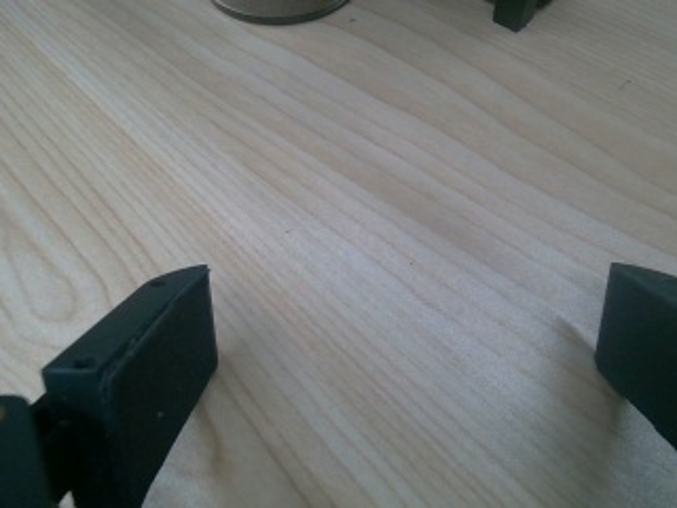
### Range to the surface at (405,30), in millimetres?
142

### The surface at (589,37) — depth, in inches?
5

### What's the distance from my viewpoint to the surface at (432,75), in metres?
0.13

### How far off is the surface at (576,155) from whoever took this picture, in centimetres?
12

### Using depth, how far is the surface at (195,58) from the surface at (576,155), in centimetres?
11

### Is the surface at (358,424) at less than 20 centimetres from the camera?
yes

